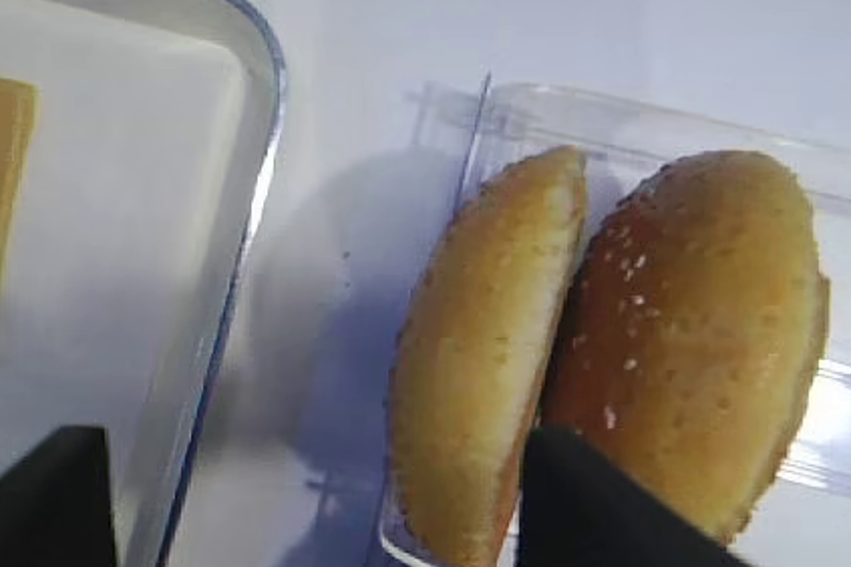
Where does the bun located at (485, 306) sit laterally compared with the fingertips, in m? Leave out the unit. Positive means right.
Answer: 0.031
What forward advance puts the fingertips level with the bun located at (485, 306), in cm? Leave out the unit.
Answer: 6.2
